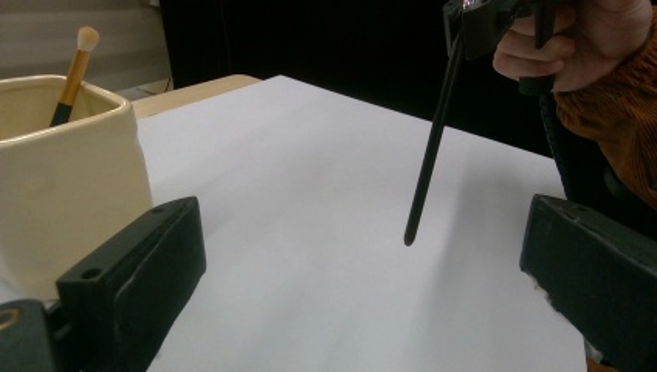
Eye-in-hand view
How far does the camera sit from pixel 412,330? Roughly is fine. Its depth is about 223 mm.
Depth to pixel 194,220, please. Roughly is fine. 83 mm from the camera.
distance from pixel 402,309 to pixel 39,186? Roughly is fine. I get 224 mm.
